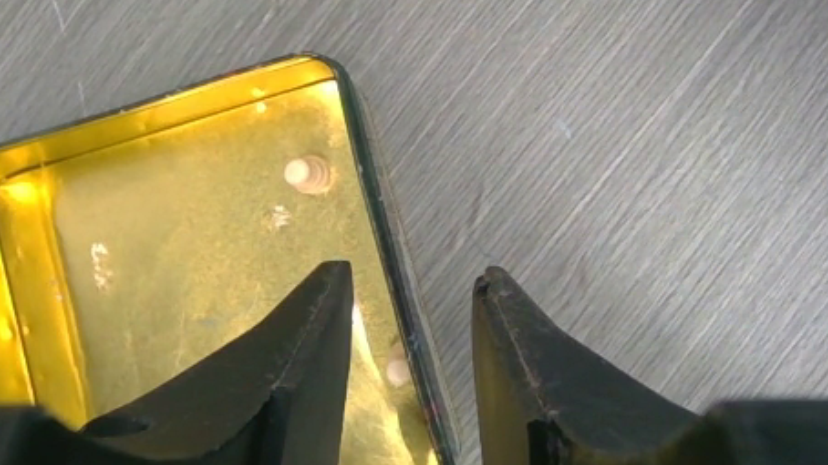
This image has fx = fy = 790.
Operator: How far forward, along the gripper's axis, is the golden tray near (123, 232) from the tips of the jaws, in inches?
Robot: 4.6 in
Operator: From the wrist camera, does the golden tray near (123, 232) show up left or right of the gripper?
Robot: Left
